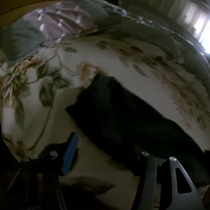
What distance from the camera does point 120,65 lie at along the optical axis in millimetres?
339

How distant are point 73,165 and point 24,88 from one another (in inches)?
7.86

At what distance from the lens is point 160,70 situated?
448 mm

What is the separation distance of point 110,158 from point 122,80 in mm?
219

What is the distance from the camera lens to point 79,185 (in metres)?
0.13

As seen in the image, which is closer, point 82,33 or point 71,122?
point 71,122

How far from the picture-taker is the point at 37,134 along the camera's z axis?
14.9cm

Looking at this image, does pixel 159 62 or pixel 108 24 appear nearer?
pixel 108 24

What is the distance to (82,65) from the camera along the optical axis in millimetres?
274

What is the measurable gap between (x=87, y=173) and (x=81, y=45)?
434mm

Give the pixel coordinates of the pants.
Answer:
[125,121]

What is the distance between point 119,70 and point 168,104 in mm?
214

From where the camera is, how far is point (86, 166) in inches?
5.89

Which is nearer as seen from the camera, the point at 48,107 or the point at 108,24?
the point at 48,107

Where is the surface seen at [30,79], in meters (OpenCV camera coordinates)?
(-0.186, -0.067, 0.194)

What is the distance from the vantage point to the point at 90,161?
15.4cm

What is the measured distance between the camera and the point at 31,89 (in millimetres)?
182

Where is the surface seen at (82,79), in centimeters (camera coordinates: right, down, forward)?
(-5.7, -6.6, 24.3)
